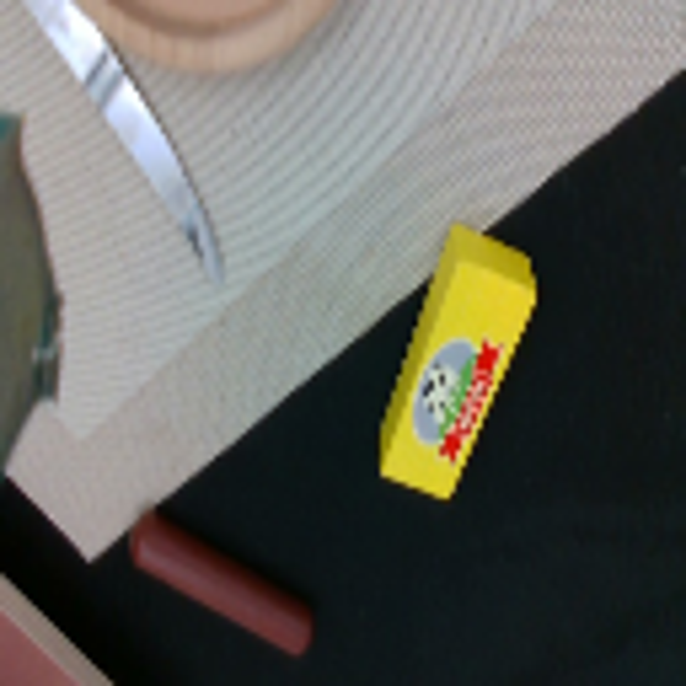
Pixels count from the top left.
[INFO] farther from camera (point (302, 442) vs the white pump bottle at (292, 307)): No white pump bottle visible
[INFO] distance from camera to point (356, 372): 29.5 cm
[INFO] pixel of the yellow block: (463, 367)
